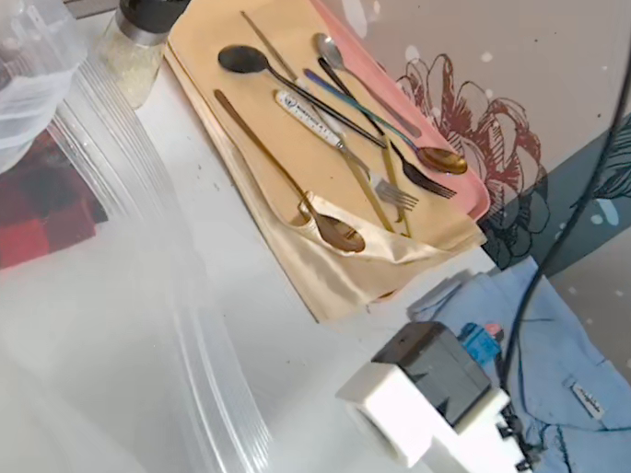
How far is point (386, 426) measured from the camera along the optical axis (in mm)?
244

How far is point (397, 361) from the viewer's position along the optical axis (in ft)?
0.857

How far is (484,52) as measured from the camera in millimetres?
729

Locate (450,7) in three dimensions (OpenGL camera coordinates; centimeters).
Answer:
(13.9, 23.8, -72.9)

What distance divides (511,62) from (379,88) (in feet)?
0.469

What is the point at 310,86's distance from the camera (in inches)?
28.19

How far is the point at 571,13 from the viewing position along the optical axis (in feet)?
2.192

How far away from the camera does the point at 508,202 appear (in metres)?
0.783

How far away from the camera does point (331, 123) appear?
702mm

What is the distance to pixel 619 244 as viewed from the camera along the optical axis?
28.87 inches

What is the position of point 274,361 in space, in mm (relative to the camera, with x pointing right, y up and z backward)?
(-39, -96, -525)

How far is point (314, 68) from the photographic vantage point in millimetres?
742

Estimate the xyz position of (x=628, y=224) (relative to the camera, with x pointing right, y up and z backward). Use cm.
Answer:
(29.9, 1.4, -72.2)
